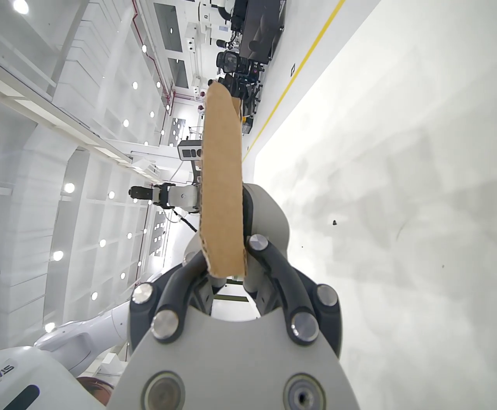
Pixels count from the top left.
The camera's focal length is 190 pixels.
Along its longest axis, the carton measures four inches.
